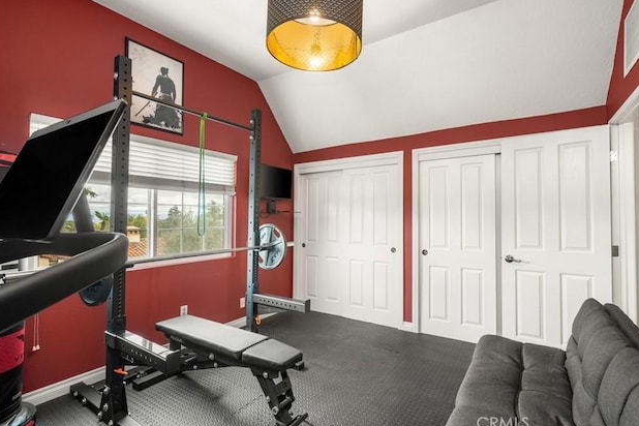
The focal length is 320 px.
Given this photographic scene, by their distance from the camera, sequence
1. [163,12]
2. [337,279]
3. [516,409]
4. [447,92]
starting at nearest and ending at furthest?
[516,409] < [163,12] < [447,92] < [337,279]

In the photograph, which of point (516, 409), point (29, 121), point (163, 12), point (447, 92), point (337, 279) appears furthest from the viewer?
point (337, 279)

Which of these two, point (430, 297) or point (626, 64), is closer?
point (626, 64)

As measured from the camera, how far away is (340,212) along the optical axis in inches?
167

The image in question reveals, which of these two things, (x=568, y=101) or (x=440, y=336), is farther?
(x=440, y=336)

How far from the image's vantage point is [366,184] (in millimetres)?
4033

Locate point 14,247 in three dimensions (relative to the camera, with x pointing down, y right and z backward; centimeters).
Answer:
(6, -49, -51)

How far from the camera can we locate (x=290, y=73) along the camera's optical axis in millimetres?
3589

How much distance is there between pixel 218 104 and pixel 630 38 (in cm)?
336

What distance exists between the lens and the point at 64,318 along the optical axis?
2.27 metres

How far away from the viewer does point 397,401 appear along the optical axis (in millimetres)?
2220

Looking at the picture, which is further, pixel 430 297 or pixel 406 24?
pixel 430 297

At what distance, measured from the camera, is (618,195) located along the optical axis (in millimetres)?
2611

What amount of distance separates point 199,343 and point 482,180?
9.79ft

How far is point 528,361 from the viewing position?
1860 mm

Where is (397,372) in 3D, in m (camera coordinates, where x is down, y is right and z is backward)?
(1.31, 0.64, -2.64)

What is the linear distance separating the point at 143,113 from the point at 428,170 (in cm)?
288

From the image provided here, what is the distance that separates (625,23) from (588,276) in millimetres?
1925

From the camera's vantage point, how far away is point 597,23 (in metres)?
2.33

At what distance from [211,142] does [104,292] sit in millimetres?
2138

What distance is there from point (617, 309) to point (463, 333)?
5.85ft

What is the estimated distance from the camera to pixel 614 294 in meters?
2.64

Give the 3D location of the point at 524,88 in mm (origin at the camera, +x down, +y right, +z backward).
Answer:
(-1126, 1853, -2881)
